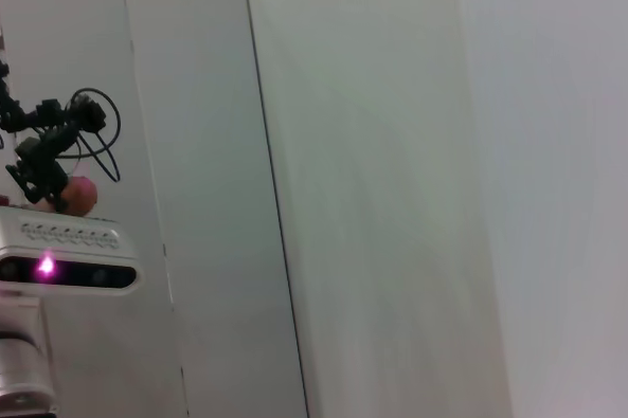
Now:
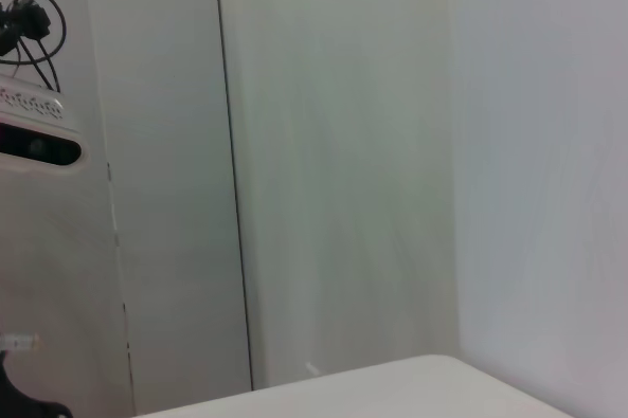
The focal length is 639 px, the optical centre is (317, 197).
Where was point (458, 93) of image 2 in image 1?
[491, 175]
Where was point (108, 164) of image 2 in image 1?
[163, 241]
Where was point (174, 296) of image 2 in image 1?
[231, 366]
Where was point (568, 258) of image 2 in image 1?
[613, 339]
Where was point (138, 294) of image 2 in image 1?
[197, 365]
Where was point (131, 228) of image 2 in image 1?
[188, 300]
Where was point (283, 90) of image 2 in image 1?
[324, 162]
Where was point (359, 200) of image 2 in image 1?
[405, 268]
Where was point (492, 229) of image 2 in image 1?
[537, 307]
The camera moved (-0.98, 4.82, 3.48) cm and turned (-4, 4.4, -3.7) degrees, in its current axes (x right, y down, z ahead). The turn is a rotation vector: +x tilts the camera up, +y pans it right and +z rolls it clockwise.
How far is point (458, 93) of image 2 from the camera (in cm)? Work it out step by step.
Match in image 1: (491, 175)
Lens distortion: small
With the camera's turn undone = (491, 175) rotated by (4, -4.4, 3.7) degrees = (442, 141)
Disparity in y = 141 - 93 = 48 px
Pixels from centre = 141 - 197 = -56 px
Depth = (focal length * move down - pixels from centre * move ahead) / disparity = (639 * 4.82 - (-56) * 3.48) / 48 = (3079.98 - (-194.88)) / 48 = 3274.86 / 48 = 68.2 cm
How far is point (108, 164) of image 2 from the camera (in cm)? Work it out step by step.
Match in image 1: (163, 241)
Lens distortion: small
With the camera's turn undone = (163, 241) rotated by (4, -4.4, 3.7) degrees = (109, 185)
Disparity in y = 185 - 164 = 21 px
Pixels from centre = 185 - 197 = -12 px
Depth = (focal length * move down - pixels from centre * move ahead) / disparity = (639 * 4.82 - (-12) * 3.48) / 21 = (3079.98 - (-41.76)) / 21 = 3121.74 / 21 = 148.7 cm
